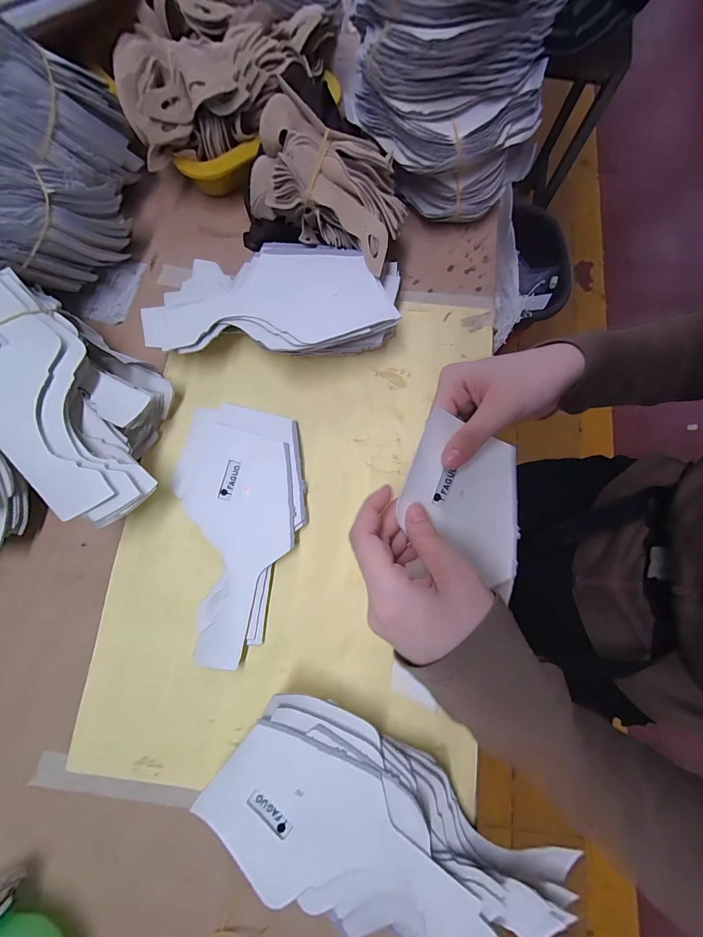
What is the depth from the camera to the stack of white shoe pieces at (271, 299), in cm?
31.9
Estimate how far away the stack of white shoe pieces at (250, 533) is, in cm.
29.8
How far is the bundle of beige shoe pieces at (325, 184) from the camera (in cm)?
30.0
